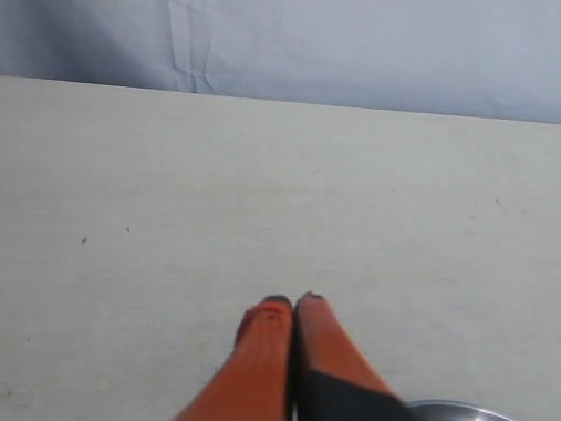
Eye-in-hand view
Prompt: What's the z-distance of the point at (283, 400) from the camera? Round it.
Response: 8 cm

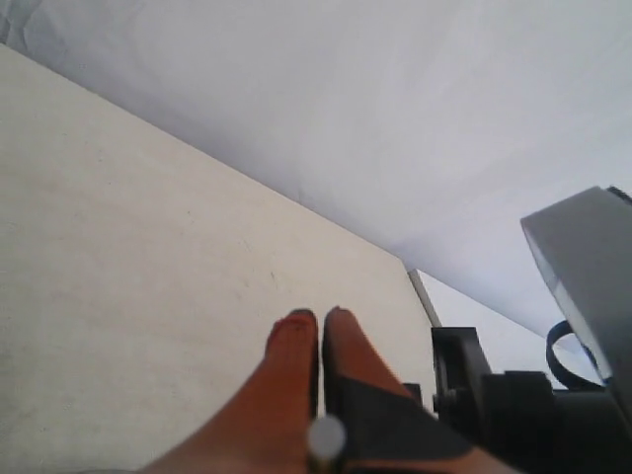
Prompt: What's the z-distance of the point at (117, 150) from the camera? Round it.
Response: 51 cm

